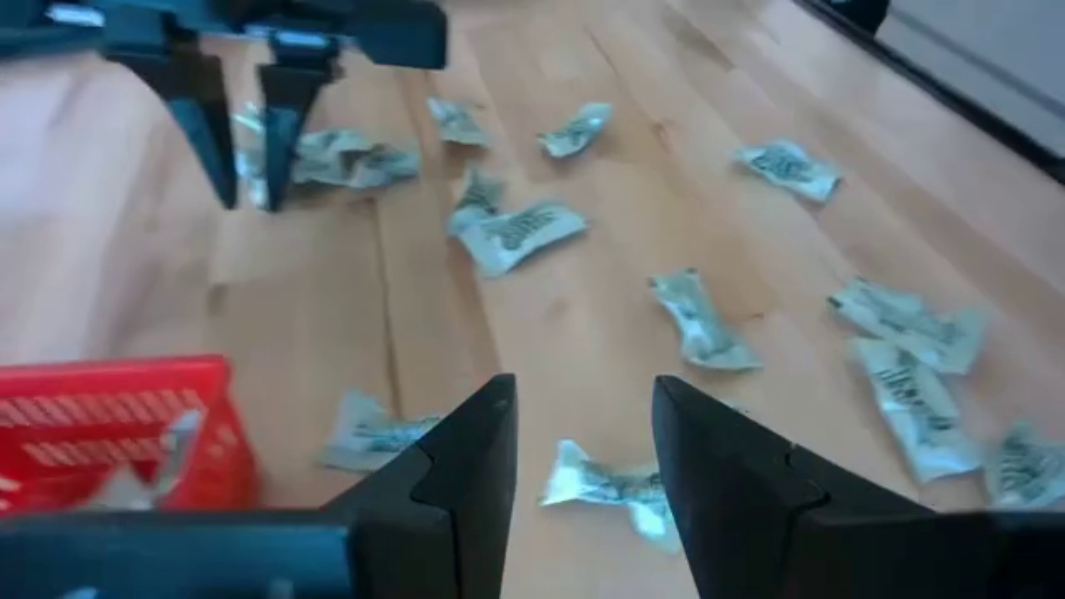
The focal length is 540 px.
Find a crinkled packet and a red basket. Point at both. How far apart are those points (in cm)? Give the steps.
Crinkled packet: pixel (716, 350), depth ~ 22.5 cm
Red basket: pixel (87, 410), depth ~ 18.2 cm
Gap across the image ~ 22.9 cm
Depth gap = 22.5 - 18.2 = 4.3 cm
Distance = sqrt(gap across the image**2 + depth gap**2) = sqrt(22.9**2 + 4.3**2) = 23.3 cm
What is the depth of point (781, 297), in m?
0.249
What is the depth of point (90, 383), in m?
0.174
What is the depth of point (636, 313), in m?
0.247
